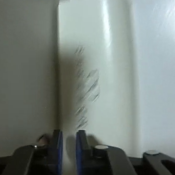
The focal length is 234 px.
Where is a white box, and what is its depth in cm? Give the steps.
Position in the image: (98, 57)
Endpoints: (60, 84), (136, 82)
Size in the image = sqrt((136 - 60)^2 + (84 - 82)^2) = 76 px
Actual size ≈ 6.2 cm
Depth = focal length * actual size / size in the image = 234 * 6.2 / 76 = 19.1 cm
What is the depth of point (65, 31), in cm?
19.1
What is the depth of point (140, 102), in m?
0.188
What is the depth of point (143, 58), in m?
0.191
